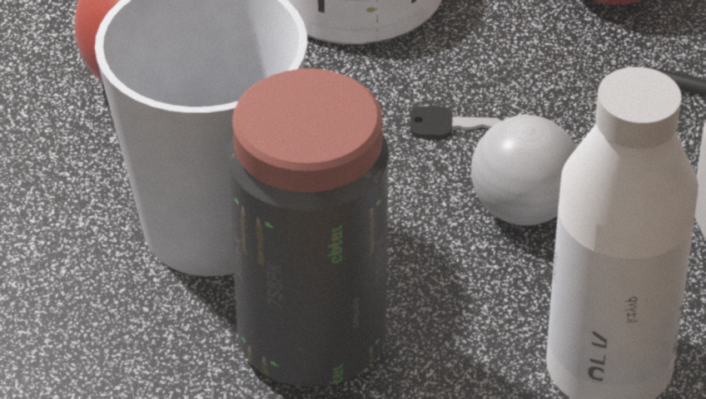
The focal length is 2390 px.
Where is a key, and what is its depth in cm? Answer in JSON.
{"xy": [443, 122], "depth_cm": 106.7}
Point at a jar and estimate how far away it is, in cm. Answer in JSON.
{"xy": [310, 226], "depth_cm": 88.9}
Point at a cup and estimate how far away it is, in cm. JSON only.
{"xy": [185, 139], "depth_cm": 93.4}
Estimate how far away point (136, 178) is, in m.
0.975
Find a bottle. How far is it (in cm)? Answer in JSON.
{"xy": [623, 244], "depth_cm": 88.5}
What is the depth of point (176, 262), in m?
1.002
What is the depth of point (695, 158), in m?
1.054
